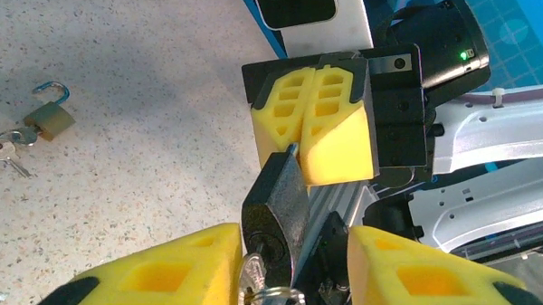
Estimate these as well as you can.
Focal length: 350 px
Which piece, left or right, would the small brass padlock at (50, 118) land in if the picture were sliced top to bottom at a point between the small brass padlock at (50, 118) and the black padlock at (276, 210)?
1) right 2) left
2
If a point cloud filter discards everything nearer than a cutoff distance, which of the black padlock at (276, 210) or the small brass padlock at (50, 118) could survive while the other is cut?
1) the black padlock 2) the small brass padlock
2
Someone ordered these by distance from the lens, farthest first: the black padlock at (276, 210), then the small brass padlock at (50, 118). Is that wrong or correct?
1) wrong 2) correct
1
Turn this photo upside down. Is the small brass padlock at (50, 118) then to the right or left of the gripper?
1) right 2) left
1
